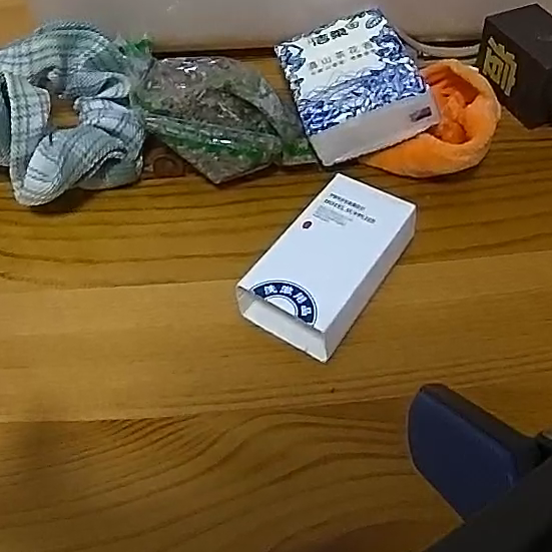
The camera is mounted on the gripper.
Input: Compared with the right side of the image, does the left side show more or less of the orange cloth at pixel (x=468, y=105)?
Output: less
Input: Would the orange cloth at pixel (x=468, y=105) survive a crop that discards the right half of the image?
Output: no
